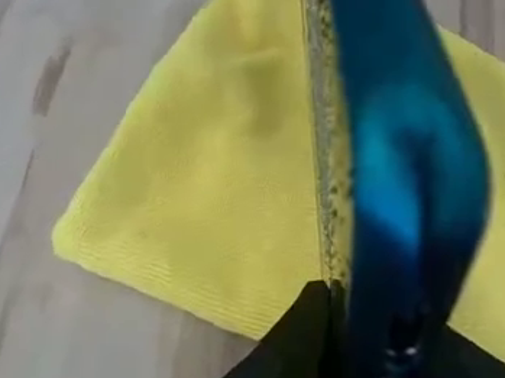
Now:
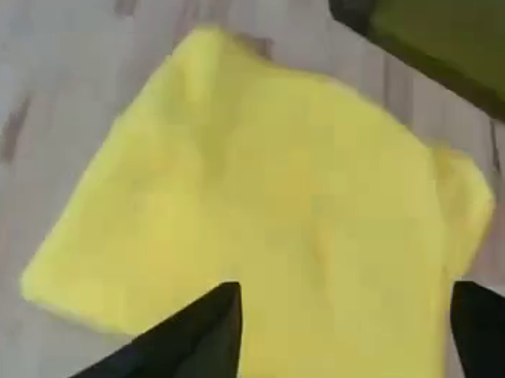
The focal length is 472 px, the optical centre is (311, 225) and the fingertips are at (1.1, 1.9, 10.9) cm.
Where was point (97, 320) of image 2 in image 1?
[135, 277]
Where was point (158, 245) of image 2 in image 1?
[203, 196]
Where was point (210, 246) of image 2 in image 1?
[262, 201]
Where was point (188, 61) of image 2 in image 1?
out of view
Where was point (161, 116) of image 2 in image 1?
[204, 52]
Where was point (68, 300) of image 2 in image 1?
[103, 255]
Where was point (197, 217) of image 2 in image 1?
[246, 166]
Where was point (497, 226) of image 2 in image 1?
out of view
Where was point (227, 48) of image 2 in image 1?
out of view
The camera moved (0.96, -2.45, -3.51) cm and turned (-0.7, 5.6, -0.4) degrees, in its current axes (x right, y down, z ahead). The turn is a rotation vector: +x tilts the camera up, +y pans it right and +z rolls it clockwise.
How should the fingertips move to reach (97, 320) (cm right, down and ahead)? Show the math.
In image 1: (135, 277)
Lens distortion: small
Without the rotation = (135, 277) rotated by (0.7, -5.6, 0.4) degrees = (80, 272)
Disparity in y = 272 − 320 = -48 px
Pixels from centre = 272 − 225 = 47 px
Depth = (focal length × move down − pixels from centre × move ahead) / disparity = (472 × (-2.45) − 47 × (-3.51)) / (-48) = (-1156.4 − (-164.97)) / (-48) = -991.43 / (-48) = 20.7 cm
Right of the camera = (x − centre x) × depth / focal length = (97 − 311) × 20.7 / 472 = -9.4 cm
Down from the camera = (y − centre y) × depth / focal length = (320 − 225) × 20.7 / 472 = 4.2 cm
From the fingertips = (right, down, depth) − fingertips = (-9.4, 4.2, 20.7) − (1.1, 1.9, 10.9) = (-10.5, 2.3, 9.8) cm
Would closing now pinch that exact spot? no
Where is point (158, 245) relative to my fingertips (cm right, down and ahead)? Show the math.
In image 1: (203, 196)
Lens distortion: small
Without the rotation = (203, 196) rotated by (0.7, -5.6, 0.4) degrees = (153, 188)
Disparity in y = 188 − 245 = -57 px
Pixels from centre = 188 − 225 = -37 px
Depth = (focal length × move down − pixels from centre × move ahead) / disparity = (472 × (-2.45) − (-37) × (-3.51)) / (-57) = (-1156.4 − 129.87) / (-57) = -1286.27 / (-57) = 22.6 cm
Right of the camera = (x − centre x) × depth / focal length = (158 − 311) × 22.6 / 472 = -7.3 cm
Down from the camera = (y − centre y) × depth / focal length = (245 − 225) × 22.6 / 472 = 1.0 cm
From the fingertips = (right, down, depth) − fingertips = (-7.3, 1.0, 22.6) − (1.1, 1.9, 10.9) = (-8.4, -0.9, 11.7) cm
Would closing now pinch that exact spot? no
